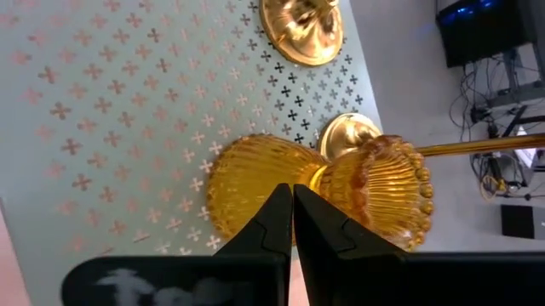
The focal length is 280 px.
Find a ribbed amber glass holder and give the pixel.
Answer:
(319, 191)

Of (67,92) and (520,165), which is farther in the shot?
(520,165)

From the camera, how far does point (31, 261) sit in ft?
0.356

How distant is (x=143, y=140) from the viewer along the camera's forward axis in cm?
13.4

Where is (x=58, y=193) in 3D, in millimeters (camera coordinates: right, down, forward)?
(-90, 17, 116)

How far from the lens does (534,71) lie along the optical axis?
230.8 centimetres

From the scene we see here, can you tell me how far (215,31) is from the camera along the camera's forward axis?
6.30 inches

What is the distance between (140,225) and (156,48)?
0.292 ft

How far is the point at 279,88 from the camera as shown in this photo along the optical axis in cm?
17.9

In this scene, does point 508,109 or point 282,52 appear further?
point 508,109

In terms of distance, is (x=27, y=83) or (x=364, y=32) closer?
(x=27, y=83)

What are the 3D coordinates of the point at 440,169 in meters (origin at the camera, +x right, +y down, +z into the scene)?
(1.288, 0.129, 2.090)

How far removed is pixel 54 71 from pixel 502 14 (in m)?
2.722

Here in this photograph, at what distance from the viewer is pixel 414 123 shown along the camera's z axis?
198.3cm

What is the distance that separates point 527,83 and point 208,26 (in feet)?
10.433

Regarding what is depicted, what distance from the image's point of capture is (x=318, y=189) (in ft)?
0.399

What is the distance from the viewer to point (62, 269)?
113mm

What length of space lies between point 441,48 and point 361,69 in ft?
8.527
